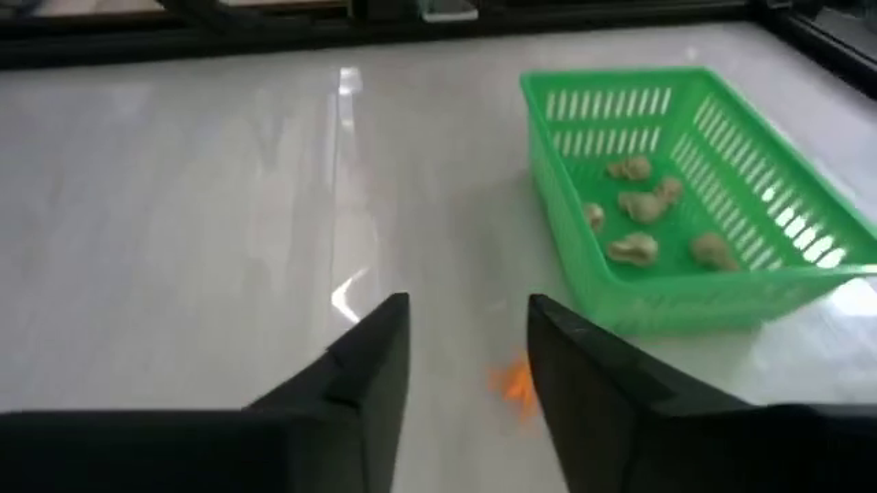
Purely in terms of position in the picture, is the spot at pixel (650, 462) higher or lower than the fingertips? The spot at pixel (650, 462) is lower in the picture.
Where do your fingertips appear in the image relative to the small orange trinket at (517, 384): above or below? The fingertips appear above the small orange trinket at (517, 384) in the image.
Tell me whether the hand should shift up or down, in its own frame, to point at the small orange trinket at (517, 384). In the gripper's own frame, the vertical direction toward the small orange trinket at (517, 384) is down.
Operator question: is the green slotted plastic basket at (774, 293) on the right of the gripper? yes
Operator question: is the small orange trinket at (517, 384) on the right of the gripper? yes
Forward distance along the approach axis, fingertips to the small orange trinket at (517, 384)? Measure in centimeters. 6.2 centimeters ahead.
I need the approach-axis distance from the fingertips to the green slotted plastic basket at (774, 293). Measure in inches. 2.3 inches more.
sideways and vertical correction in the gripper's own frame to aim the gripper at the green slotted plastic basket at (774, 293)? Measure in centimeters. Move the gripper 12.2 centimeters to the right and 2.3 centimeters down.
